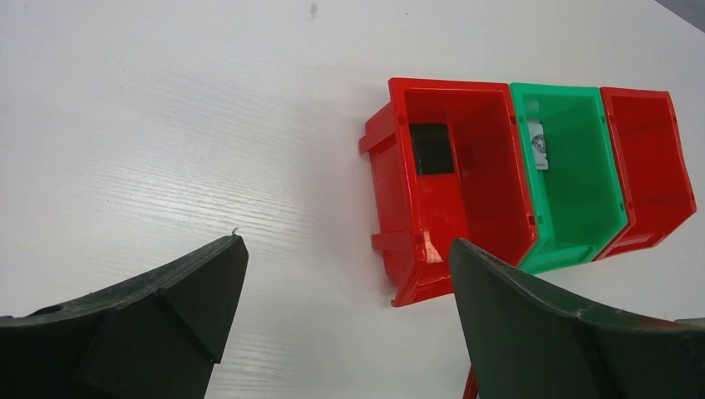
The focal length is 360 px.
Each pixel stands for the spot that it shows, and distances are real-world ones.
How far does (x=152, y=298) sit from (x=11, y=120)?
262 mm

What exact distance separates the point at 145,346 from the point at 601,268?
503mm

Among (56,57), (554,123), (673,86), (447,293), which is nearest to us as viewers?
(56,57)

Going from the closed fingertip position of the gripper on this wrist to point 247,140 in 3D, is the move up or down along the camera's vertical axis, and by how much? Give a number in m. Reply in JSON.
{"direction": "up", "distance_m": 0.070}

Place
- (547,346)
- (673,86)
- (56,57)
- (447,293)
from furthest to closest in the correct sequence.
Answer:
(673,86), (447,293), (56,57), (547,346)

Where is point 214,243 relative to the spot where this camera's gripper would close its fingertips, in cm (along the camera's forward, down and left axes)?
(-2.1, -0.2, 4.7)

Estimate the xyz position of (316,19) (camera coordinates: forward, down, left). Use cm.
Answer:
(34.2, -17.6, 3.9)

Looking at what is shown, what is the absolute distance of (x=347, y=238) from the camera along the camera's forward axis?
0.324 meters

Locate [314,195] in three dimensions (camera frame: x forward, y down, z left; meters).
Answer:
(0.318, -0.007, 0.038)

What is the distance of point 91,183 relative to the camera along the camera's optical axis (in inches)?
10.17

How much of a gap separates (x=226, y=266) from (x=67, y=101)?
23.1 centimetres

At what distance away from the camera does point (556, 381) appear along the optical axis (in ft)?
0.221

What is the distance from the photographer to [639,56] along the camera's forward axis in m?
0.530

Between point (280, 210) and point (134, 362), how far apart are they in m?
0.231

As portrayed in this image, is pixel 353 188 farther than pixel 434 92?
Yes

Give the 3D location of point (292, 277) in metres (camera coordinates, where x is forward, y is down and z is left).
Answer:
(0.302, 0.061, 0.055)

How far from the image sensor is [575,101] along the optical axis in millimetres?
367

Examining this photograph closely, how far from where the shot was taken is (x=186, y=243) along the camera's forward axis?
0.276m

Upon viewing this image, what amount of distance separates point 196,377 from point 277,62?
0.281m

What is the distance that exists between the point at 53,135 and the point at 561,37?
558 millimetres

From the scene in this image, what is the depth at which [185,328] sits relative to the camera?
3.88 inches

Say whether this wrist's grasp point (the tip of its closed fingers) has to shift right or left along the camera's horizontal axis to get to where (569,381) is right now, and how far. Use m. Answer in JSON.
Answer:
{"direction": "right", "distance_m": 0.042}

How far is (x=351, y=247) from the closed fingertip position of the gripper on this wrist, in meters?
0.177

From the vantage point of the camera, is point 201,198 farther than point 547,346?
Yes

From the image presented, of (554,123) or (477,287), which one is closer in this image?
(477,287)

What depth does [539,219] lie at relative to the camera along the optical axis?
12.17 inches

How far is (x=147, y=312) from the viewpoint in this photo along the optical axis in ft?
0.267
